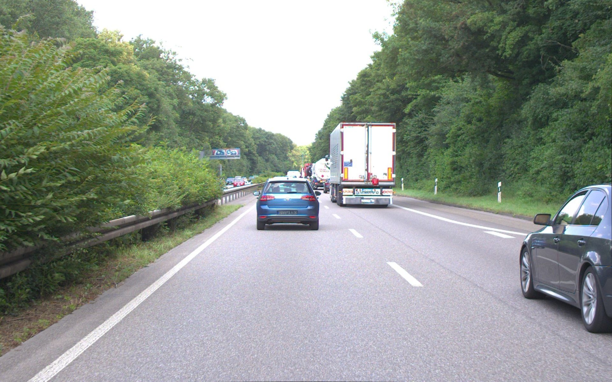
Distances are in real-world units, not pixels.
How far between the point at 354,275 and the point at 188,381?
27.8 ft

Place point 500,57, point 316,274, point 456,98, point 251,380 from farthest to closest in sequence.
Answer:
point 456,98
point 500,57
point 316,274
point 251,380

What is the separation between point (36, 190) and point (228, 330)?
2.31m

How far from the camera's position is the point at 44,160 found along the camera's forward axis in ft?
33.6

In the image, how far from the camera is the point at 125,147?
609 inches

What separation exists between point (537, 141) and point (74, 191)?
43.9m

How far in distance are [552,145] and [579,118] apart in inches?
285

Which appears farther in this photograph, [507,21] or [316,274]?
[507,21]

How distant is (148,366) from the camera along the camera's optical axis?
886 cm

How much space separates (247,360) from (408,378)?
1474 mm

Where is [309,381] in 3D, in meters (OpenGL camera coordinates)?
(0.04, -1.43, -8.10)

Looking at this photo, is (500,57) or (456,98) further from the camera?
(456,98)

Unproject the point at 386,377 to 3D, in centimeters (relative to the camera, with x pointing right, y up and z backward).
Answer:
(63, -145, -835)

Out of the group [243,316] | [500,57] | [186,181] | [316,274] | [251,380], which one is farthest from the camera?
[500,57]

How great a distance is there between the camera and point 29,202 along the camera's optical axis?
1085 centimetres

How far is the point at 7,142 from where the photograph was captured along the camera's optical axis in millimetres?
9807

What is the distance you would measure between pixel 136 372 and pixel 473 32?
48.3 metres

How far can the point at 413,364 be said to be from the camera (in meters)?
8.92

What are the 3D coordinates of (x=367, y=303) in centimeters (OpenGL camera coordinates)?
(76, -137, -1297)

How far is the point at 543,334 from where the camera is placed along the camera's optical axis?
34.7 ft

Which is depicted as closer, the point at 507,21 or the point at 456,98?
the point at 507,21

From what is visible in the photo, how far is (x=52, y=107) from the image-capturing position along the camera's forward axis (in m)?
12.1

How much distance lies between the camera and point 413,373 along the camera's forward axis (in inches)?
331
